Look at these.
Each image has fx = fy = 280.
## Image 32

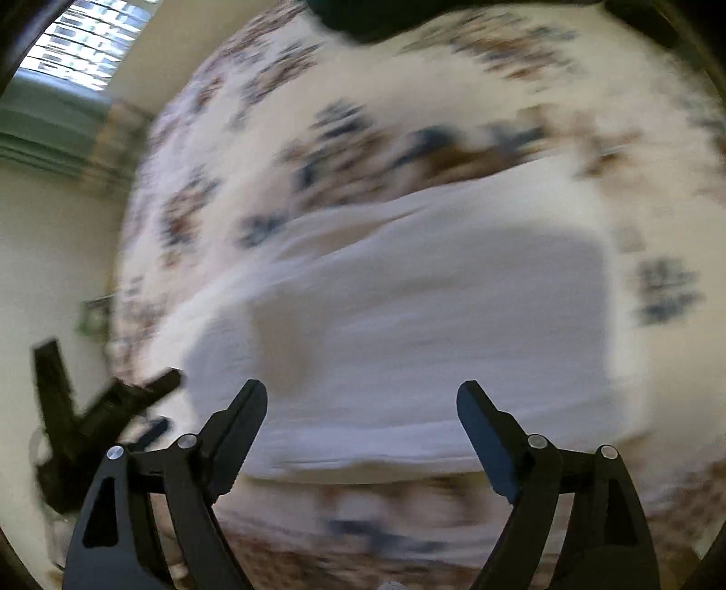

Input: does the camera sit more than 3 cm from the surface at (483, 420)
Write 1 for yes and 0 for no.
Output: 1
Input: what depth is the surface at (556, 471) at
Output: 4.9 cm
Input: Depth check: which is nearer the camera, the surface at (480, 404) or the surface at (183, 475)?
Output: The surface at (183, 475)
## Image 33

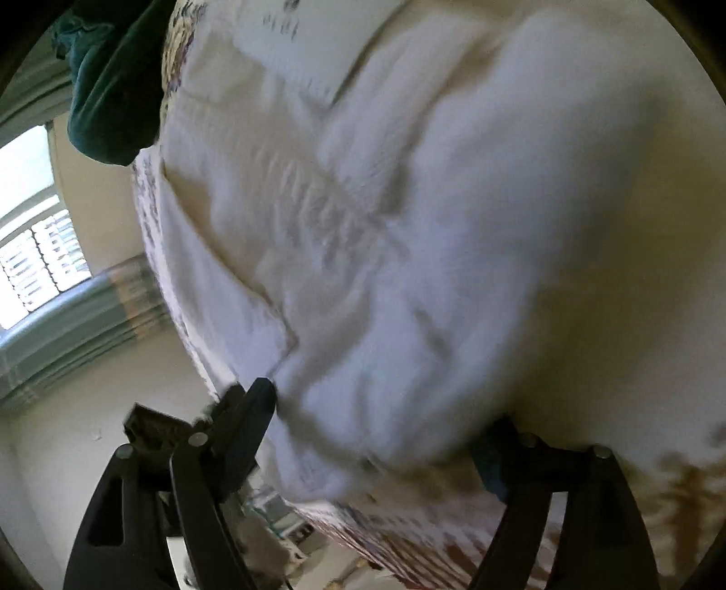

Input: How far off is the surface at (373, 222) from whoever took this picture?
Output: 7.7 cm
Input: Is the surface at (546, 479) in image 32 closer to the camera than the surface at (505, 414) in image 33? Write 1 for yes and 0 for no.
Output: 1
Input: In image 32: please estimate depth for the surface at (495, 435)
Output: 7.0 cm
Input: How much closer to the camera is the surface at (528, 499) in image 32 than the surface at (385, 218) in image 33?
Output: 3.1 cm
